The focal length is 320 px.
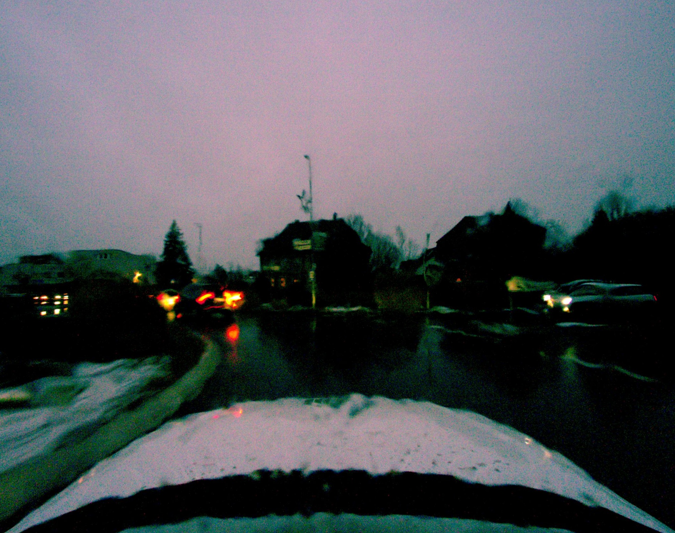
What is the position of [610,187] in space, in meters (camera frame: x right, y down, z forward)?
(15.15, -4.32, 18.37)

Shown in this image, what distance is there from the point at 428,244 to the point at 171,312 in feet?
42.1

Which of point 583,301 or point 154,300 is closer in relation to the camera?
point 154,300

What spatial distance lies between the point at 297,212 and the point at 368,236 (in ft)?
27.5

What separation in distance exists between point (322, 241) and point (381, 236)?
912 cm

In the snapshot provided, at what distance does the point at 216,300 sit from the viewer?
13966 mm

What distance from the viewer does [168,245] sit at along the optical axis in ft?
198

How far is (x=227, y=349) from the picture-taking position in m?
6.97

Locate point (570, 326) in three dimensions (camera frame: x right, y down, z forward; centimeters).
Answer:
(703, 180, 977)

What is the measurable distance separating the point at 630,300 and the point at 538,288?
5830 mm

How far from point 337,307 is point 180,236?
178ft

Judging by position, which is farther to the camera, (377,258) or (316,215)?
(377,258)

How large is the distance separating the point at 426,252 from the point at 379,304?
3540mm

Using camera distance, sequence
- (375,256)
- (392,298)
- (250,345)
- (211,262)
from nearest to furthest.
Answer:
(250,345), (392,298), (375,256), (211,262)

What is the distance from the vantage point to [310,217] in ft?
57.8

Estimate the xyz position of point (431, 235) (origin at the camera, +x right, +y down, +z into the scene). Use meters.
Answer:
(4.66, -1.50, 16.09)

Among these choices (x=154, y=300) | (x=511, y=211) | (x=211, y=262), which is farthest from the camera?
(x=211, y=262)

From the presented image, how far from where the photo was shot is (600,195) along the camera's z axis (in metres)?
18.5

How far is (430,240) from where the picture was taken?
52.8 ft

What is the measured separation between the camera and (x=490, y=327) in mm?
10094

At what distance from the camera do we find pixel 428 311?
15270 mm

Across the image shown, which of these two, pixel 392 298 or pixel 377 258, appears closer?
pixel 392 298

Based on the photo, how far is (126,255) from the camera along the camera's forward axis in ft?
241
